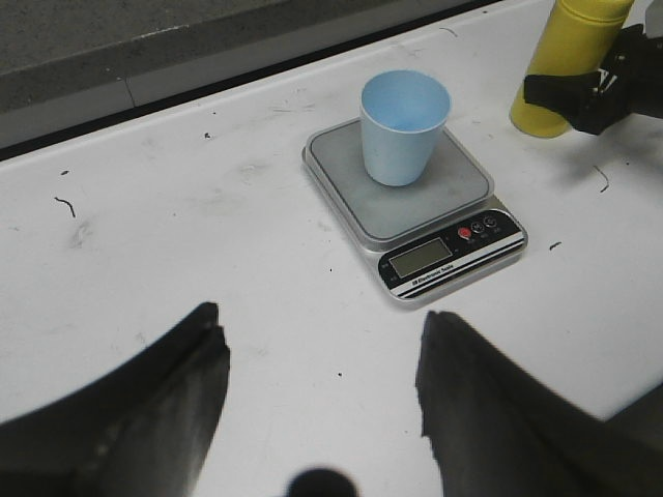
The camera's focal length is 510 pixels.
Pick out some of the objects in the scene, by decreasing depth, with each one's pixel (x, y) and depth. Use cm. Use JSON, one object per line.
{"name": "light blue cup", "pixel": [404, 113], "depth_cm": 46.5}
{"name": "silver electronic kitchen scale", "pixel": [426, 239], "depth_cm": 45.4}

